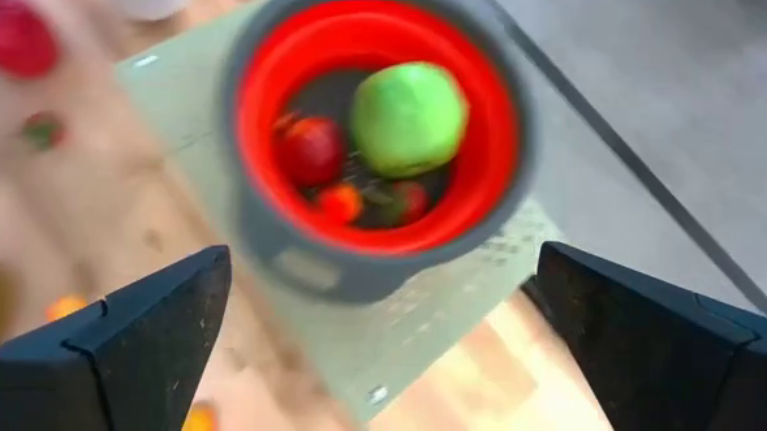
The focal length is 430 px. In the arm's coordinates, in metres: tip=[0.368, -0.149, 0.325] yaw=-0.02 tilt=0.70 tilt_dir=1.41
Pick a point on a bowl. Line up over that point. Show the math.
Bowl: at (254, 106)
Where the gripper would land: (336, 313)
Gap right in the image ≈ -0.061 m
Gap up in the image ≈ 0.125 m
Image right, in the arm's axes = (cos(yaw), sin(yaw)) = (cos(-0.02), sin(-0.02)) = (1.000, -0.020)
Image up, in the arm's axes = (-sin(yaw), cos(yaw)) = (0.020, 1.000)
Move = gap right × image right + gap up × image up = -0.061 × (1.000, -0.020) + 0.125 × (0.020, 1.000) = (-0.058, 0.126) m
New position = tip + move = (0.368, -0.149) + (-0.058, 0.126) = (0.310, -0.023) m
Distance to move = √((-0.058)² + 0.126²) = 0.139 m
Lined up before moving (within 0.02 m)? 0.139 ≥ 0.02, so no
